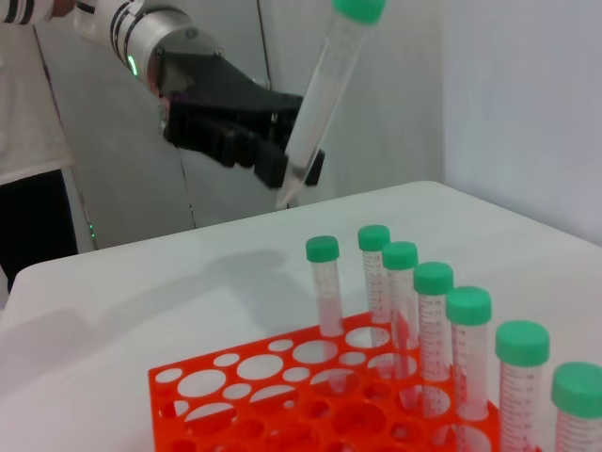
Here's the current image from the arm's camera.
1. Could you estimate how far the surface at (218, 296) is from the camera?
About 59.7 centimetres.
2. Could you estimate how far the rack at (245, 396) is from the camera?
About 33.2 centimetres.
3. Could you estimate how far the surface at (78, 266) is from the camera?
About 70.9 centimetres.
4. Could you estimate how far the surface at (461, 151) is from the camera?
About 84.0 centimetres.
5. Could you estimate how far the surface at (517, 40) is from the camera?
About 68.4 centimetres.
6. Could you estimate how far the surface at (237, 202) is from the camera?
About 227.4 centimetres.
